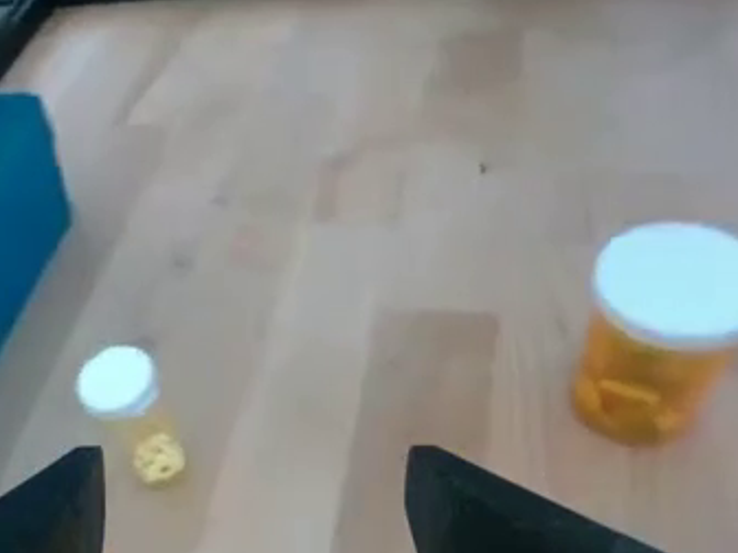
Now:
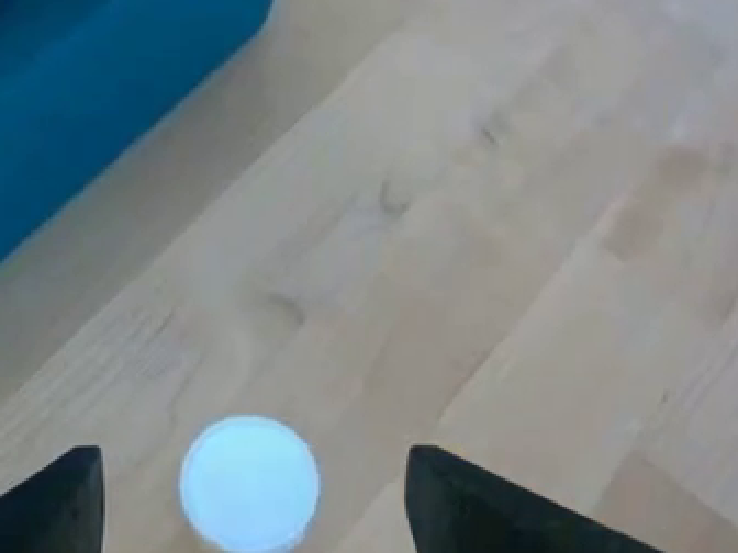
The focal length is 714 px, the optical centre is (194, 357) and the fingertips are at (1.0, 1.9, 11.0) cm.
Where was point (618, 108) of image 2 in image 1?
[289, 155]
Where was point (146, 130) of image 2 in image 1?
[25, 300]
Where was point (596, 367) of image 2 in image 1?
[337, 280]
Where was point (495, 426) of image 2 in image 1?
[294, 341]
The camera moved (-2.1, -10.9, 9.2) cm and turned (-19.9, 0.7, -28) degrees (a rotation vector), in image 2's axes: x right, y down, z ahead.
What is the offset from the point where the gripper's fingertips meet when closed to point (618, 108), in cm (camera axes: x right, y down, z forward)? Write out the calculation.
Same point in image 1: (289, 155)
Lens distortion: small
Without the rotation = (289, 155) rotated by (19.9, -0.7, 28) degrees = (458, -59)
Disparity in y = -59 - 108 = -167 px
Pixels from centre = -59 - 357 = -416 px
Depth = (focal length * move down - pixels from centre * move ahead) / disparity = (714 * (-10.9) - (-416) * 9.2) / (-167) = (-7782.6 - (-3827.2)) / (-167) = -3955.4 / (-167) = 23.7 cm
Right of the camera ~ 14.3 cm
Down from the camera ~ -8.4 cm
Offset = (right, down, depth) - fingertips = (14.3, -8.4, 23.7) - (1.0, 1.9, 11.0) = (13.3, -10.3, 12.7) cm
Between the fingers? no
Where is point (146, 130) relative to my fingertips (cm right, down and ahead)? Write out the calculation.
Same point in image 1: (25, 300)
Lens distortion: small
Without the rotation = (25, 300) rotated by (19.9, -0.7, 28) degrees = (113, -46)
Disparity in y = -46 - 130 = -176 px
Pixels from centre = -46 - 357 = -403 px
Depth = (focal length * move down - pixels from centre * move ahead) / disparity = (714 * (-10.9) - (-403) * 9.2) / (-176) = (-7782.6 - (-3707.6)) / (-176) = -4075 / (-176) = 23.2 cm
Right of the camera = (x - centre x) * depth / focal length = (146 - 194) * 23.2 / 714 = -1.6 cm
Down from the camera = (y - centre y) * depth / focal length = (130 - 357) * 23.2 / 714 = -7.4 cm
Offset = (right, down, depth) - fingertips = (-1.6, -7.4, 23.2) - (1.0, 1.9, 11.0) = (-2.6, -9.3, 12.2) cm
Between the fingers? no
